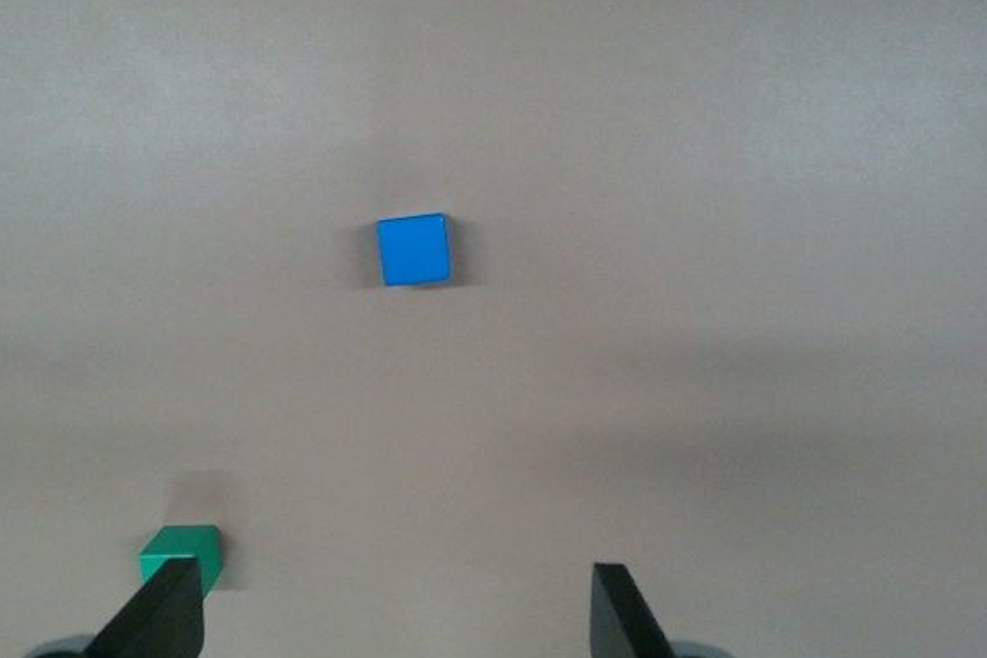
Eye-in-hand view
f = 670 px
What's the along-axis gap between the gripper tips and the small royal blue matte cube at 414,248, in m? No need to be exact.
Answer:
0.34
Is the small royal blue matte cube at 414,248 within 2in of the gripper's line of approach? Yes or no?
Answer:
No
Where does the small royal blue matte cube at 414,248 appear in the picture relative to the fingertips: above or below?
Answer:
Above
